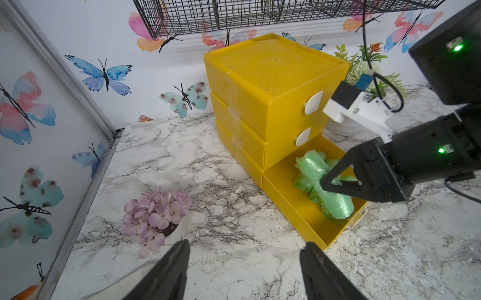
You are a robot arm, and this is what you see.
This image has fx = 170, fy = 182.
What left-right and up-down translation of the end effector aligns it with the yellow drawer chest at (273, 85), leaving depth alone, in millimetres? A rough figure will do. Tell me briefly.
Just 46 mm right and 58 mm up.

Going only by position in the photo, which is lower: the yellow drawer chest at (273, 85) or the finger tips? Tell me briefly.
The finger tips are lower in the photo.

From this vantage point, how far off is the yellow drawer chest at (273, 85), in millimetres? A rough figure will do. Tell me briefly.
Close to 251 mm.

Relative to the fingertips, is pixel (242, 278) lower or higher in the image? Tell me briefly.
In the image, pixel (242, 278) appears lower than the fingertips.

